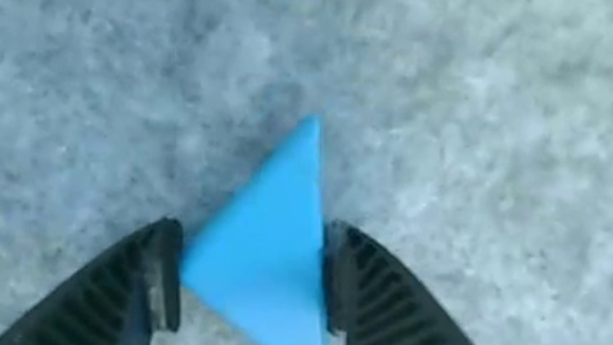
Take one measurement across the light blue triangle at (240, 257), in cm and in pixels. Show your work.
Physical size ≈ 2.5 cm
Opposite edges: (183, 260), (323, 255)
Apparent size = √((323 - 183)² + (260 - 255)²) = 140 px
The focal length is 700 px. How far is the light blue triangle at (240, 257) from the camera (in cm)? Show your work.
Depth = focal length × physical size / apparent size = 700 × 2.5 / 140 = 12.5 cm
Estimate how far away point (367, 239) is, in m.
0.119
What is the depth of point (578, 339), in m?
0.141
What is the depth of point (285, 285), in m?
0.124
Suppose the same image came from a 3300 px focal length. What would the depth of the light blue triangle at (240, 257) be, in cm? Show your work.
Depth = focal length × physical size / apparent size = 3300 × 2.5 / 140 = 58.9 cm
